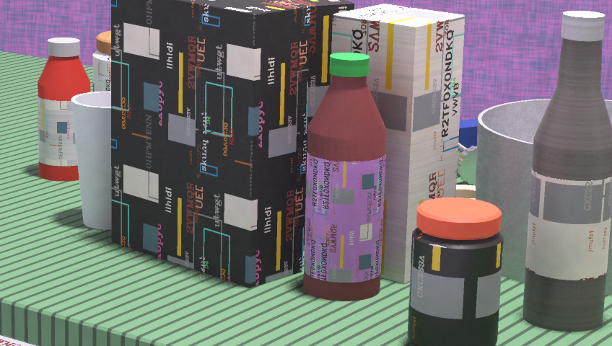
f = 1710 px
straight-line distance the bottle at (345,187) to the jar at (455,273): 0.14 metres
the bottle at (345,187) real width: 0.06 metres
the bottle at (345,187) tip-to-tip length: 0.19 metres
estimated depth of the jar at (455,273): 1.18 metres
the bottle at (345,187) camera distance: 1.29 metres
